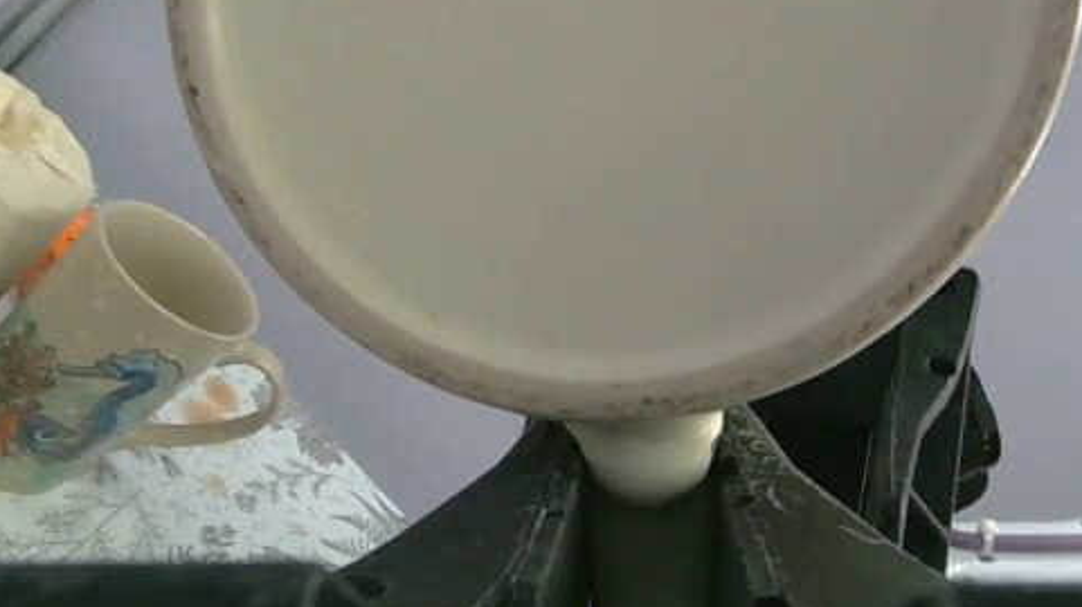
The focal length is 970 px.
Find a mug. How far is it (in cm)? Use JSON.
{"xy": [136, 315], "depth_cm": 44.6}
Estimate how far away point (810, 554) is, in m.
0.082
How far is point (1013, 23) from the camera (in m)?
0.091
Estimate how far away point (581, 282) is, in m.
0.099
